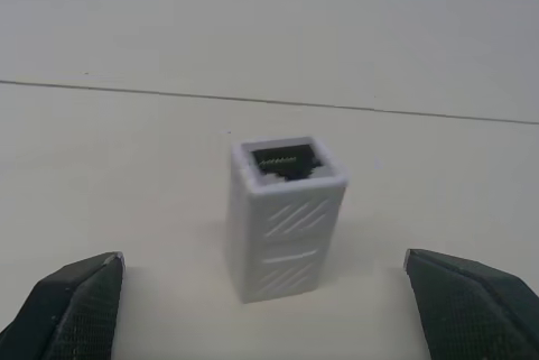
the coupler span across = 22 millimetres
